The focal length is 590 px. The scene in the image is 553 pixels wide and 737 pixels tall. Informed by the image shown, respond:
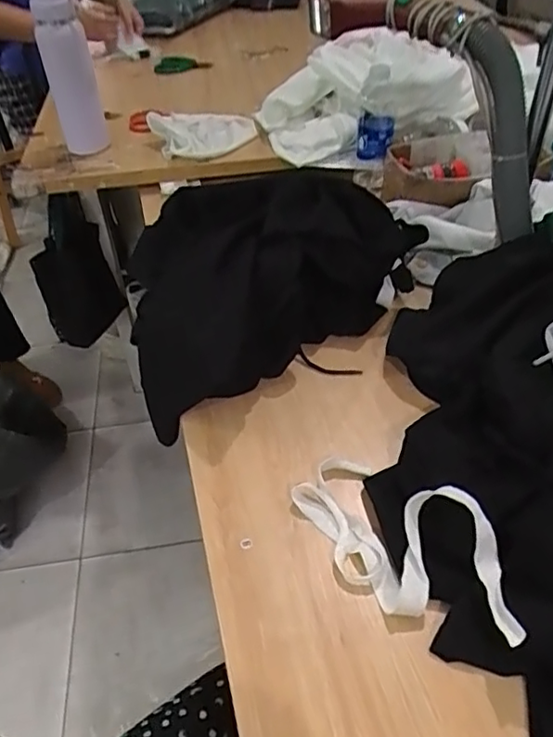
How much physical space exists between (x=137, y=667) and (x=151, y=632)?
0.234 ft

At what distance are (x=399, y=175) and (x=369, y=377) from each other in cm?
38.6

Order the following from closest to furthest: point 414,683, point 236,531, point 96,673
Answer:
point 414,683
point 236,531
point 96,673

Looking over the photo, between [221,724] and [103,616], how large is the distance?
81.9 cm

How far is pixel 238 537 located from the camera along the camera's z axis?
570 mm

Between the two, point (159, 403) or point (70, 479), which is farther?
point (70, 479)

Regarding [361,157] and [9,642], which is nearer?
[361,157]

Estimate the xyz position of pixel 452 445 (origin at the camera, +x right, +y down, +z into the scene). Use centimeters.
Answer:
(18.0, 7.8, 60.1)

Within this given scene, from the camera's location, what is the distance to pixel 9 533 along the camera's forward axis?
1348 mm

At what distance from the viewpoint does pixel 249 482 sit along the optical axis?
0.614 m

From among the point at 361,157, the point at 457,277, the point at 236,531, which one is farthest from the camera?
the point at 361,157

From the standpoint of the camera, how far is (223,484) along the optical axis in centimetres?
61.0

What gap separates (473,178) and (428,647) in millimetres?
695

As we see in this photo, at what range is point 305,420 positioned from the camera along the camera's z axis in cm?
67.0

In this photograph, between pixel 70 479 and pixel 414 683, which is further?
pixel 70 479

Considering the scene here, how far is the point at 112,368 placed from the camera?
1.733 meters

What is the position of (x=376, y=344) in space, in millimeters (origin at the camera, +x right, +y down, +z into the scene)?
(128, -30, 755)

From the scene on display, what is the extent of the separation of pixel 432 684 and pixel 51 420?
1166mm

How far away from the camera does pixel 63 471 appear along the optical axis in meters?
1.531

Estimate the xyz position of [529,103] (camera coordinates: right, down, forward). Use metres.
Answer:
(0.301, -0.316, 0.700)

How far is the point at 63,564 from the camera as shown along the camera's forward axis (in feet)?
4.341

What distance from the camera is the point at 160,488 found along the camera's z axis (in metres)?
1.454

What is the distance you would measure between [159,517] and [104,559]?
0.500ft
